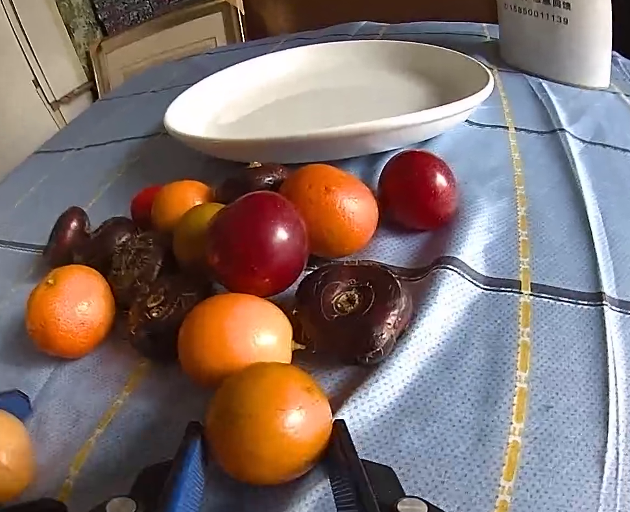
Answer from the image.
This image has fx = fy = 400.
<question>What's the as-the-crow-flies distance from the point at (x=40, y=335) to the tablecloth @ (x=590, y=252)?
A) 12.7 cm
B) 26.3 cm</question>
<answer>B</answer>
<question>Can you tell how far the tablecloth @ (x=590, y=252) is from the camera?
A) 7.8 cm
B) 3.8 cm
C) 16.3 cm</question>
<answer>C</answer>
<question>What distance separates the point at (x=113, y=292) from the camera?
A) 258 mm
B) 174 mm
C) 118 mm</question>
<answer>B</answer>
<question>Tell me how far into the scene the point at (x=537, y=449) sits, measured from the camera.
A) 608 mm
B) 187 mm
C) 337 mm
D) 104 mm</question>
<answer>D</answer>
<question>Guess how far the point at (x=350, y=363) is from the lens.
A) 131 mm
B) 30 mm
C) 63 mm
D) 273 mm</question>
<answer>A</answer>
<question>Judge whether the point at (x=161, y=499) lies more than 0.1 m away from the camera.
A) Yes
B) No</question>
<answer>B</answer>
